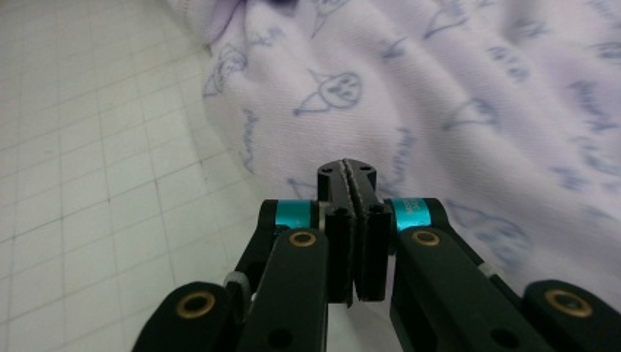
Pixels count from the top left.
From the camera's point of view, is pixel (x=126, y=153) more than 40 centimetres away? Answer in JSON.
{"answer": false}
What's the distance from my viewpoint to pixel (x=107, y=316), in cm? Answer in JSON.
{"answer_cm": 13.0}
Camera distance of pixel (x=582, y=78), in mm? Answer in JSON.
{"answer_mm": 143}
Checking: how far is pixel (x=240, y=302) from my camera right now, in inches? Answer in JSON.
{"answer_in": 2.6}
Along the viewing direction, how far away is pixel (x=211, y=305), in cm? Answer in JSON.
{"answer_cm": 5.6}
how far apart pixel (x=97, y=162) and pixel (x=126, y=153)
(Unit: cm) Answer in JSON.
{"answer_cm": 1.6}
